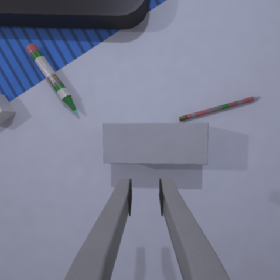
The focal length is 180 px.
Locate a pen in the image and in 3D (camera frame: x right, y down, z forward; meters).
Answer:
(218, 108), at (0.117, -0.047, 0.267)

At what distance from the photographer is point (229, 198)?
0.282 metres

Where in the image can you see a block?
(155,143)

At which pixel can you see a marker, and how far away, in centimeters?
[51,75], 27.7 centimeters

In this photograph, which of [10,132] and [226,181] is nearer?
[226,181]

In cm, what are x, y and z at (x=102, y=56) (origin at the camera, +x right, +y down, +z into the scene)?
(-5.9, -13.2, 28.4)

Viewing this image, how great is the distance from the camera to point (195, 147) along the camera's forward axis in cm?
22.4

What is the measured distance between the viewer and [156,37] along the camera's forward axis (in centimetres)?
27.5

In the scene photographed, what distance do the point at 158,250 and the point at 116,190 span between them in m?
0.233

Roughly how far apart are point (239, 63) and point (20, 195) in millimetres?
417

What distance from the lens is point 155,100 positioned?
281 mm

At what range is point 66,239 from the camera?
312 mm

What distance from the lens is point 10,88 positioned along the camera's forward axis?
0.990 feet

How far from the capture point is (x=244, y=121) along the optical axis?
271mm

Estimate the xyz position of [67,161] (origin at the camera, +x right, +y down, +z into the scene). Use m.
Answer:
(-0.121, 0.036, 0.302)

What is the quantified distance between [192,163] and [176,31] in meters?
0.200

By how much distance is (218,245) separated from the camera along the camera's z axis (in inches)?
11.35

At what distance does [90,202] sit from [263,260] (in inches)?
11.55
